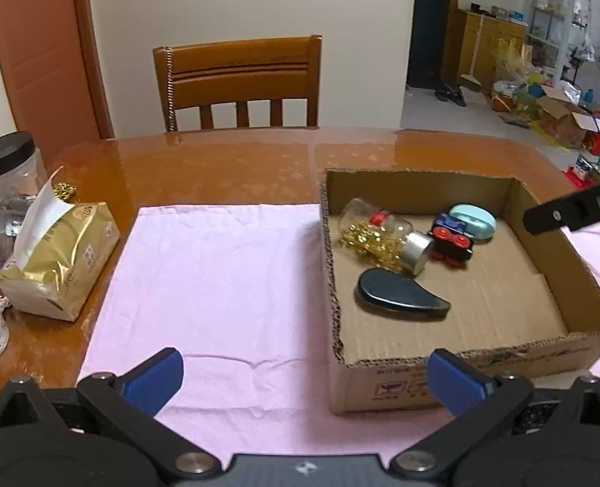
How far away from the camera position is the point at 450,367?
0.376 feet

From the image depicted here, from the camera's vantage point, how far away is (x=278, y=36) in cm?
183.8

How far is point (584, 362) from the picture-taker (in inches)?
9.51

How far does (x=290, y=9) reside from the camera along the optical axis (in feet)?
5.692

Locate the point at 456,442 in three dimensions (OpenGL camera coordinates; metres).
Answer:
(0.031, -0.039, -0.062)

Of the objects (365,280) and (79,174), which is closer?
(365,280)

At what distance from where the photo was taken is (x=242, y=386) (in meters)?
0.285

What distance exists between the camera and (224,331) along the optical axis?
327mm

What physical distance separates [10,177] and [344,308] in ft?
1.295

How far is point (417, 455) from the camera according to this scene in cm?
5.9

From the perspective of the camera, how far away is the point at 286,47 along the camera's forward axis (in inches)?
30.91

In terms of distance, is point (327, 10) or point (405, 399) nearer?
point (405, 399)

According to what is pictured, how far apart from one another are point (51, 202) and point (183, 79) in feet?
1.741

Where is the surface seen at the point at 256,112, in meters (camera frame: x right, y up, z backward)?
(-0.257, 0.778, -2.121)

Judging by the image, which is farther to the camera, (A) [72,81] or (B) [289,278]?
(A) [72,81]

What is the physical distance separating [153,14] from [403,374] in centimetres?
217.4

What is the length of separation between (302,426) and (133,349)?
0.545 feet

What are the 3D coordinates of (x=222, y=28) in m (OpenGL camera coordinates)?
(-0.422, 1.180, -1.785)

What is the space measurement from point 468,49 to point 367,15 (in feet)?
6.585

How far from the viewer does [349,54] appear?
1.918 meters

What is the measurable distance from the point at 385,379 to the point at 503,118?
3458 millimetres

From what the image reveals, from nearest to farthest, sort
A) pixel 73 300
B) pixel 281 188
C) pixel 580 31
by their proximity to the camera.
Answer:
pixel 73 300
pixel 281 188
pixel 580 31

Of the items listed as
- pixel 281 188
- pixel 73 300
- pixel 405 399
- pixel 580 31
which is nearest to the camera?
pixel 405 399
